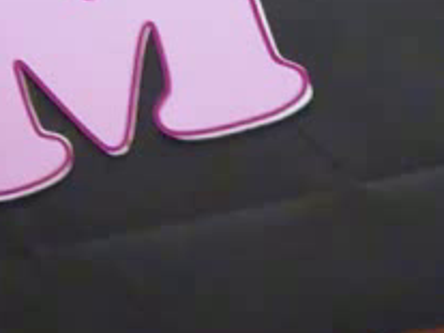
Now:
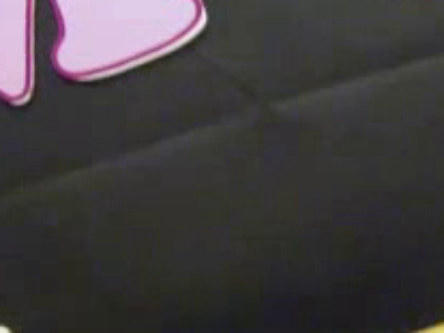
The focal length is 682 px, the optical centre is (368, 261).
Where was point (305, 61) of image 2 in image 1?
[392, 139]
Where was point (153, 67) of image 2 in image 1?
[252, 134]
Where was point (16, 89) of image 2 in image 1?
[114, 139]
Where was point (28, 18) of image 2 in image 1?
[136, 70]
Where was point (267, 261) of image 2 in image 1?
[337, 326]
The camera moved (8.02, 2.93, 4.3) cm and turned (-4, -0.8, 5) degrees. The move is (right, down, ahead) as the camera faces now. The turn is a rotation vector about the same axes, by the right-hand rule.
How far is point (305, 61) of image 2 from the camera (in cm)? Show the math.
In image 1: (392, 139)
Lens distortion: too large to triangulate
Depth ≈ 58.4 cm
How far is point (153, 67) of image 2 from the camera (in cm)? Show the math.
In image 1: (252, 134)
Lens distortion: too large to triangulate
Depth ≈ 55.9 cm
